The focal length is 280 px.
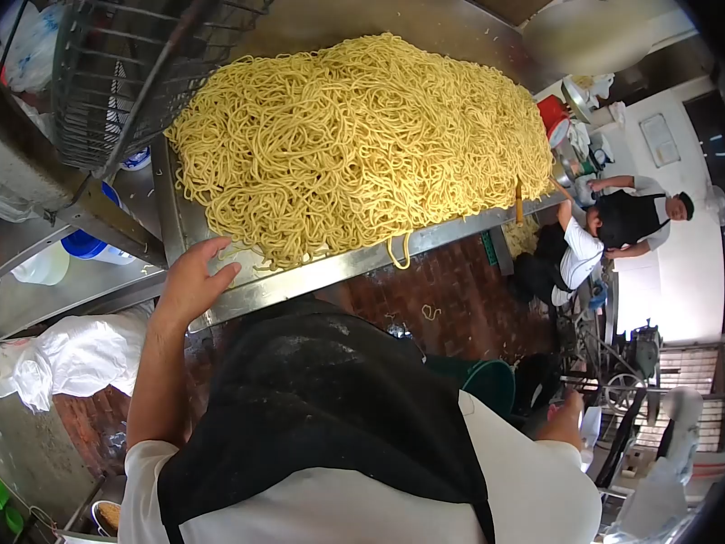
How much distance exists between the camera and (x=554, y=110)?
93.6 cm

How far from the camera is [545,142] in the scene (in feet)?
3.19

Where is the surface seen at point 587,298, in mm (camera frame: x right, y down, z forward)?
(2069, 232, 1935)

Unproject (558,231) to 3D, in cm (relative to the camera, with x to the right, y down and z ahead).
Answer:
(124.7, -25.6, 144.0)

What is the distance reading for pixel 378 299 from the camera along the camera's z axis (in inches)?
57.84

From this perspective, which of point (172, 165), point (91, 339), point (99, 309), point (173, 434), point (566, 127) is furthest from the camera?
point (566, 127)

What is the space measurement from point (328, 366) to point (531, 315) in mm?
2322

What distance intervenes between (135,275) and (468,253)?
5.828 feet

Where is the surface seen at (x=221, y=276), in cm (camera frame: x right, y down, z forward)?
(-19.3, 0.6, 34.9)

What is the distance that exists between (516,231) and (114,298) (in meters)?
2.44

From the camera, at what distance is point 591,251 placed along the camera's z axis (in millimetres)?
1274

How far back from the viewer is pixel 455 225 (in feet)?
2.29

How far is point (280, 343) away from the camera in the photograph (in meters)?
0.31

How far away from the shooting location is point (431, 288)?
1.63 m

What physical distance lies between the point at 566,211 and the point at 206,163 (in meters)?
1.73

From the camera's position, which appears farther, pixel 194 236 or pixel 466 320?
pixel 466 320

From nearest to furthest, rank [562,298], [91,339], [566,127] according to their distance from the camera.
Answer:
[91,339], [566,127], [562,298]

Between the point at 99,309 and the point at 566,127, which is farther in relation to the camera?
the point at 566,127

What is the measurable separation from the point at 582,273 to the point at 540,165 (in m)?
0.98

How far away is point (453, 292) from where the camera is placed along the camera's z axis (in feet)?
5.52

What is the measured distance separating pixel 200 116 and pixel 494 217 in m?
0.82

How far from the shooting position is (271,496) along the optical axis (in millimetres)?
129
